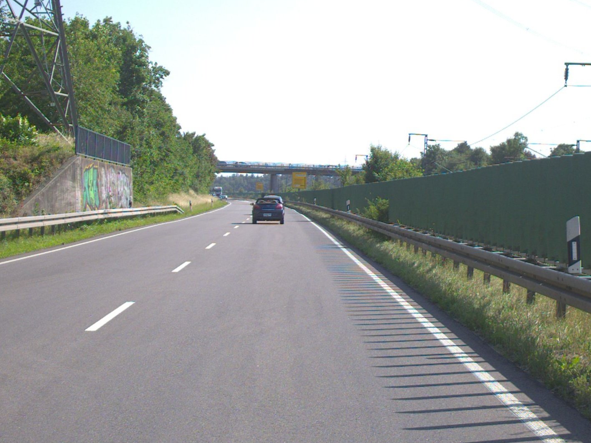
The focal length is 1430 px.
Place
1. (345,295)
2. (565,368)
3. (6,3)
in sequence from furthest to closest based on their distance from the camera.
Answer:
(6,3)
(345,295)
(565,368)

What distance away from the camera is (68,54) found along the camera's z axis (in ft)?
210

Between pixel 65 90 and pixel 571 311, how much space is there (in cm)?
4933

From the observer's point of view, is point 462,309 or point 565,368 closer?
point 565,368

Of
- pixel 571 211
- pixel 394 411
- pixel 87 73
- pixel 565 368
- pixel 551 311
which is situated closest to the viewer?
pixel 394 411

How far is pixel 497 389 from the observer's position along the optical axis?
11344 millimetres

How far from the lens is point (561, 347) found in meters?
13.7

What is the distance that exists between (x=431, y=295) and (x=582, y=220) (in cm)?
635

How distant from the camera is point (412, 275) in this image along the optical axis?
1063 inches

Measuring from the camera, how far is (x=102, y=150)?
54.9m

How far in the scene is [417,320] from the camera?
17.5m

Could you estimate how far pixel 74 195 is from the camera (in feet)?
166

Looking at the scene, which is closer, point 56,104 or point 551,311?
point 551,311

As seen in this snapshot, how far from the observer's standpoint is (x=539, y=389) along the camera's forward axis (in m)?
11.5

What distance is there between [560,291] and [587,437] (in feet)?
18.7

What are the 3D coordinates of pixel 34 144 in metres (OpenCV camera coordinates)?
(-9.40, -2.76, 51.59)

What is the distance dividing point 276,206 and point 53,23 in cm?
1557

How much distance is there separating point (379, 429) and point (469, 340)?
594cm

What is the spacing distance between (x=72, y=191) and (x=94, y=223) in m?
1.36

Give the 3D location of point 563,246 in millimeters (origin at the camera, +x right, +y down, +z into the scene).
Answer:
(3078, 285, 16387)

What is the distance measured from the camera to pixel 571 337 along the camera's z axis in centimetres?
1477

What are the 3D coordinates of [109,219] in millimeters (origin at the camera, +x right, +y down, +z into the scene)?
(-6864, -81, 52942)

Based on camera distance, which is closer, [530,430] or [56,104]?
[530,430]
